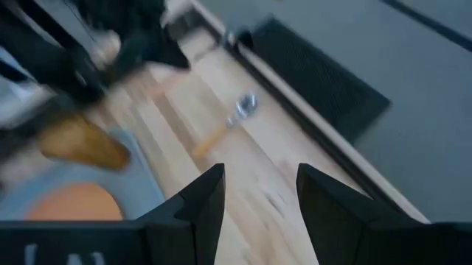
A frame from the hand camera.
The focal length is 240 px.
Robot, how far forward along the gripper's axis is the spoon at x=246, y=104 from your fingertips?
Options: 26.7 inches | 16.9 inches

16.9 inches

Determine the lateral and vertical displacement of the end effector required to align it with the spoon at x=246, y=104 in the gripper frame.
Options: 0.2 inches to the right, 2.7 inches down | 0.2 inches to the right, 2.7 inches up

0.2 inches to the right, 2.7 inches down

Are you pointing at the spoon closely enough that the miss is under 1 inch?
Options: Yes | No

No

